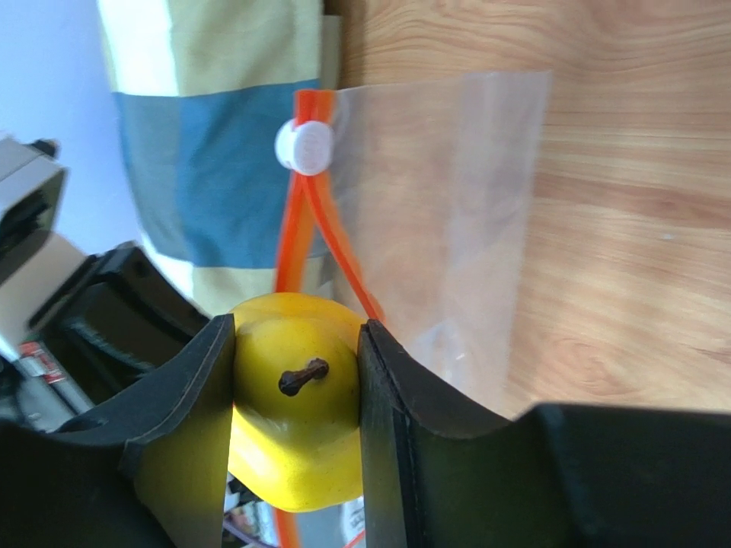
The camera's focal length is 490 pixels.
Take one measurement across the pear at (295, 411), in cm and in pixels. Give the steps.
Actual span ~ 6.3 cm
Edge pixels: (295, 511), (297, 294)
Span in the image = sqrt((297 - 295)**2 + (511 - 294)**2) = 217 px
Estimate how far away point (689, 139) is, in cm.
21.7
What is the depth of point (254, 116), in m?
0.420
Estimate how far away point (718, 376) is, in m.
0.227
